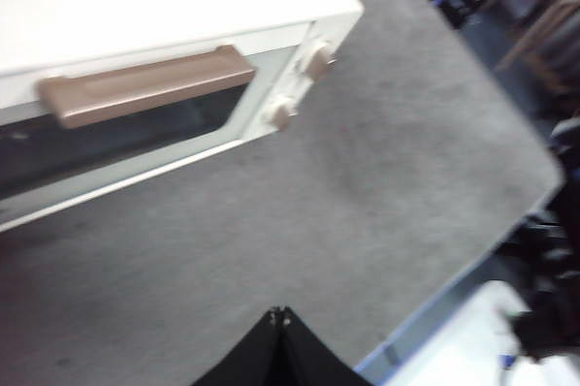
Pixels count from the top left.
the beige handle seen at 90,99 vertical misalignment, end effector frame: up by 2.2 inches
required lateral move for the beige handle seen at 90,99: left
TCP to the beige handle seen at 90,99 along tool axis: 5.5 inches
